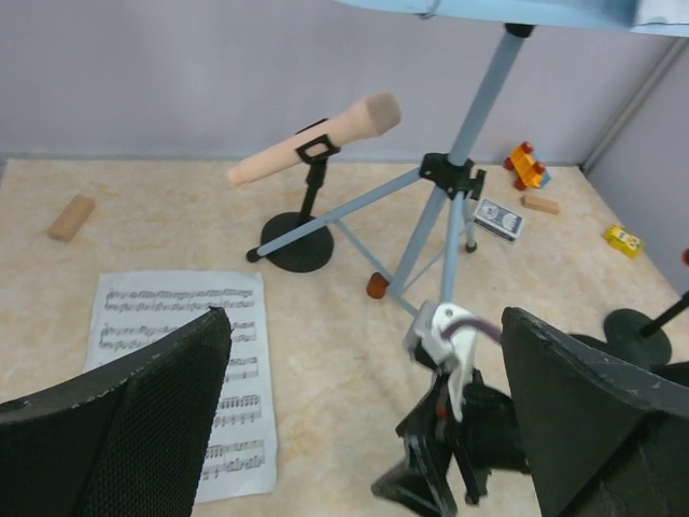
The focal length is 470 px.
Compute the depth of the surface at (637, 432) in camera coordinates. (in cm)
7.3 centimeters or so.
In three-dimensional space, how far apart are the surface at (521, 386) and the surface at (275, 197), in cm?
My estimate is 69.0 centimeters.
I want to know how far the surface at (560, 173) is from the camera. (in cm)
That's 101.9 centimeters.
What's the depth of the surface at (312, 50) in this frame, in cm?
Looks like 72.8 centimeters.
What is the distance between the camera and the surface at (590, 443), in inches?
Maybe 3.5 inches.
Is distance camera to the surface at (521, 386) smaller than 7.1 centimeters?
no
